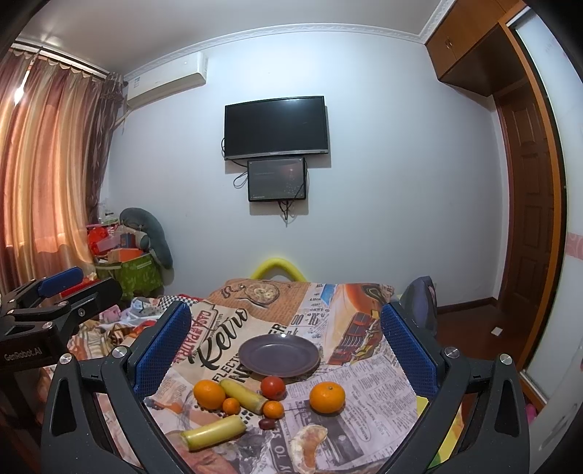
Input: Calculate the distance from the spot at (296, 198) to the printed tablecloth at pixel (364, 376). (Unit: feet) Just the number.
Output: 4.0
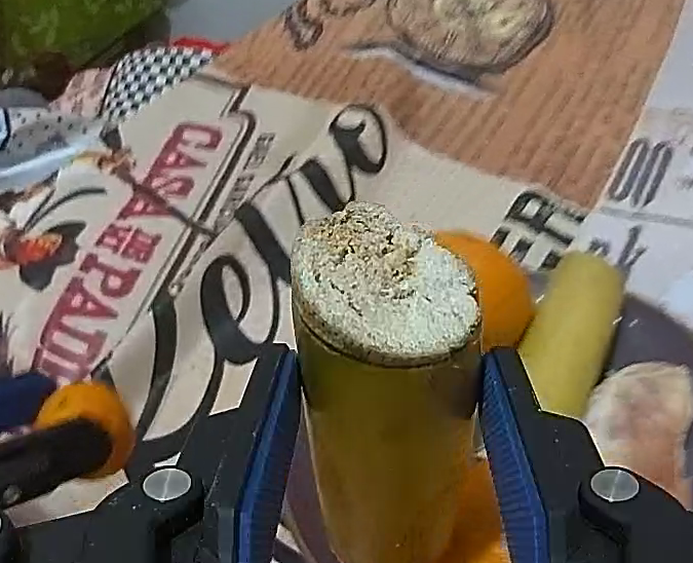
Input: Calculate the distance from the spot at (547, 287) to the green bag at pixel (42, 4). (Unit: feet) Just the number.
Output: 4.4
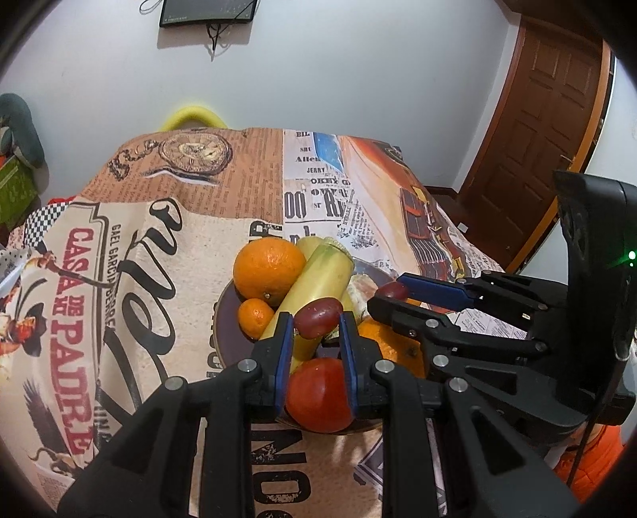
Input: Calculate the distance from the tablecloth at pixel (119, 279) to the red tomato at pixel (319, 394). (Unit: feet) Just the number.
Output: 0.6
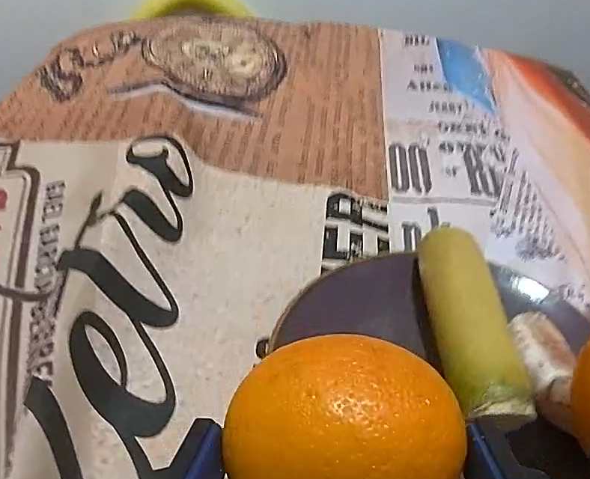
Input: Calculate the distance from the printed tablecloth at pixel (60, 305) to the spot at (472, 352). (Unit: feet) Just the number.
Output: 0.6
